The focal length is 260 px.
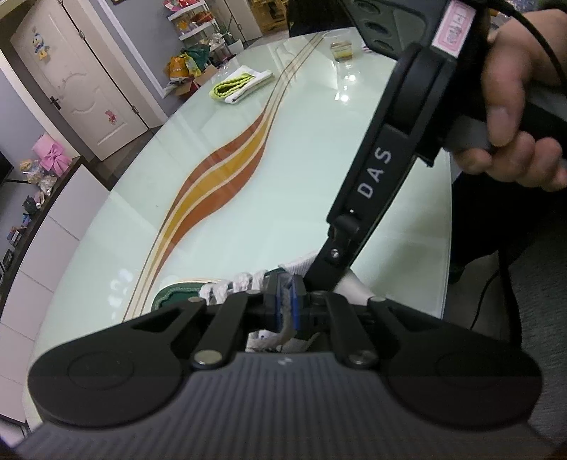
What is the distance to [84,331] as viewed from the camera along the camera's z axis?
28.3 centimetres

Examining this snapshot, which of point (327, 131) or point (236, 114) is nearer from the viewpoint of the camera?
point (327, 131)

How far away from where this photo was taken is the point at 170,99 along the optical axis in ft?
6.77

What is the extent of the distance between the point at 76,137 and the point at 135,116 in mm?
751

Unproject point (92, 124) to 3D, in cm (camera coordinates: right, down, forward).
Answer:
(-192.2, -95.8, 196.8)

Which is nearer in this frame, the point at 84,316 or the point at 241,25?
the point at 84,316

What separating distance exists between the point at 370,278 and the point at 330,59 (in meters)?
0.50

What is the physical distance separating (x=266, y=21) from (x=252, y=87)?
345.0 centimetres

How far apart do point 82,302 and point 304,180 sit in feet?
1.31

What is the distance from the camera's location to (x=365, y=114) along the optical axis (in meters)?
0.34

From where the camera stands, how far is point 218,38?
2.11 meters

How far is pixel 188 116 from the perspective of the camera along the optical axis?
56.8cm

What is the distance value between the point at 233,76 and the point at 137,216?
0.39 metres

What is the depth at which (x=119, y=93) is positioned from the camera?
5.990ft

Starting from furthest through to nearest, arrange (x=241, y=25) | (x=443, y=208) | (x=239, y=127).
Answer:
(x=241, y=25) > (x=239, y=127) > (x=443, y=208)

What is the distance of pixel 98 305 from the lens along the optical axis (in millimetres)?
302

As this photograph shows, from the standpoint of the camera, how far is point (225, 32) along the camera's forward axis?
2.27 metres

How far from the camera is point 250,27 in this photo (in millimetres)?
2787

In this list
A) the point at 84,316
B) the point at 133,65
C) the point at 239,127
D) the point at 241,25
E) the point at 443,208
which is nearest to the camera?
the point at 443,208

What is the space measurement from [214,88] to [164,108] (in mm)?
1886

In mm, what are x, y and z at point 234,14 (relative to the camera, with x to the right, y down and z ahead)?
(-663, -2669, 2584)

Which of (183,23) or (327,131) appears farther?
(183,23)

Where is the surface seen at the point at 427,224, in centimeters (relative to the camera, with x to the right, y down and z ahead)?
(12.5, 0.3, 21.3)
